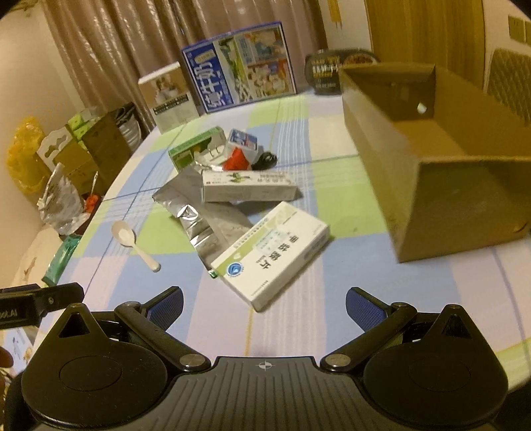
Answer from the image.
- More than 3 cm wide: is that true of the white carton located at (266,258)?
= Yes
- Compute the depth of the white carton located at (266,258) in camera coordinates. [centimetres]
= 25.9
